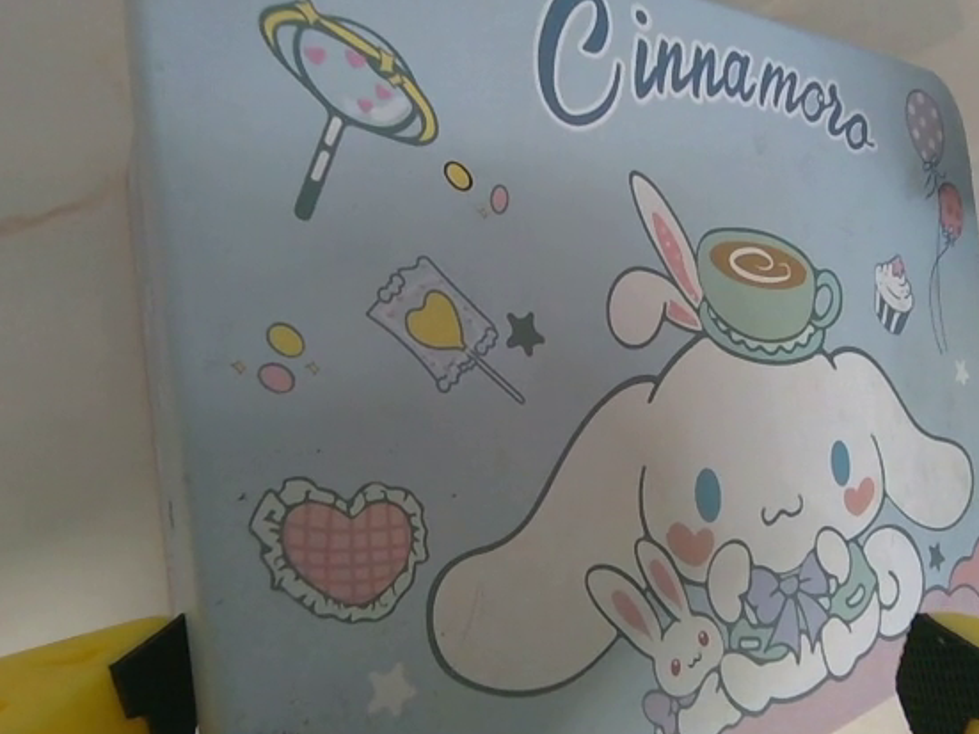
> How far do the arm's fingertips sit from the tin seen at (503, 320)? Tell me briefly.
That's about 4.4 centimetres.
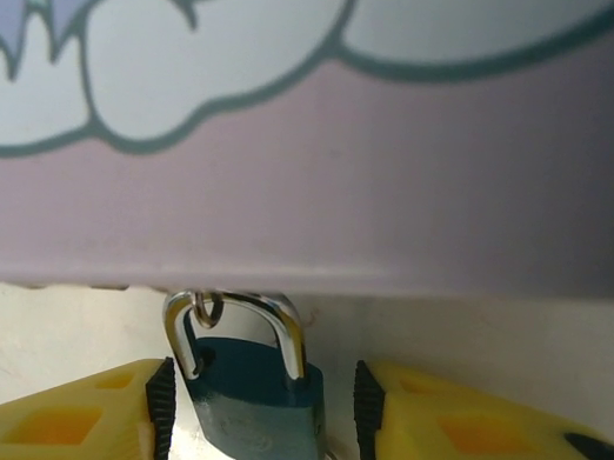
> How far do the arm's fingertips sit from the padlock seen at (257, 400)? Tell me briefly.
That's about 2.1 centimetres.
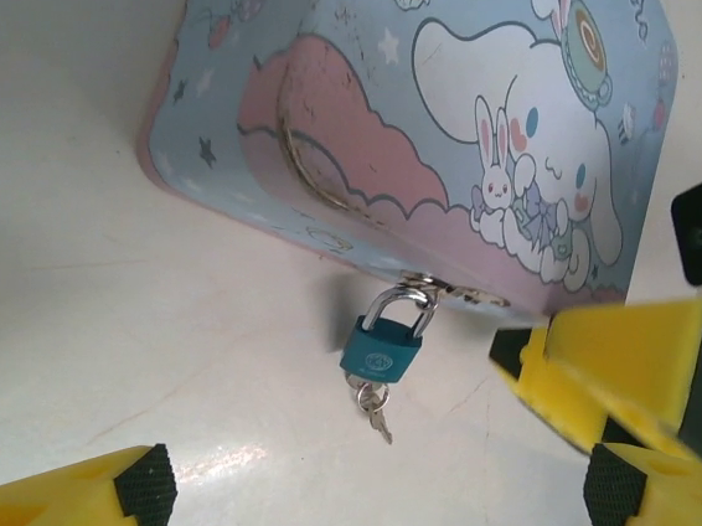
> How far do the arm's fingertips sit from the tin seen at (407, 115)? Tell me briefly.
That's about 6.9 centimetres.
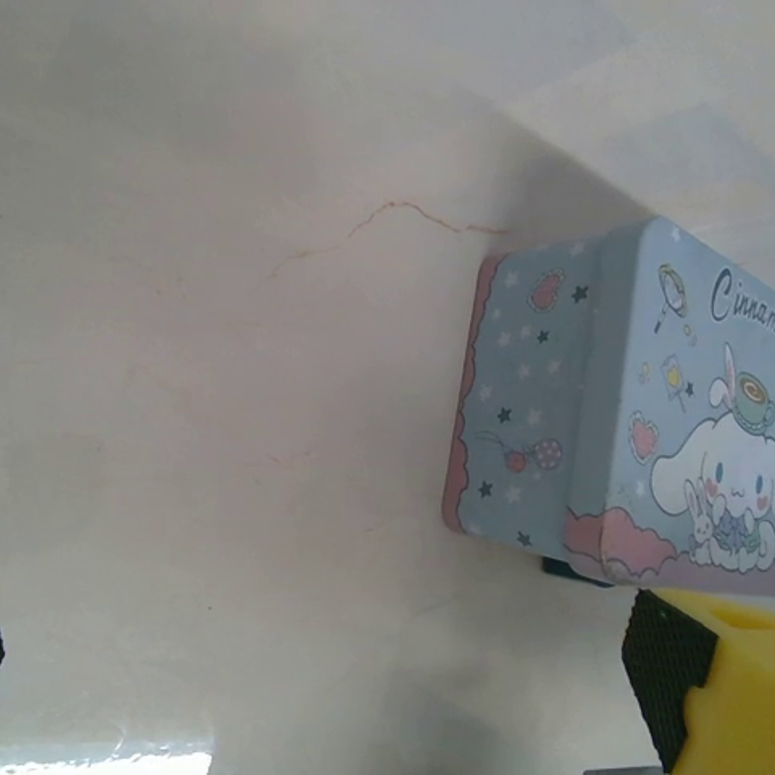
> How far do the arm's fingertips sit from the tin seen at (635, 420)? Tell me briefly.
That's about 16.5 centimetres.
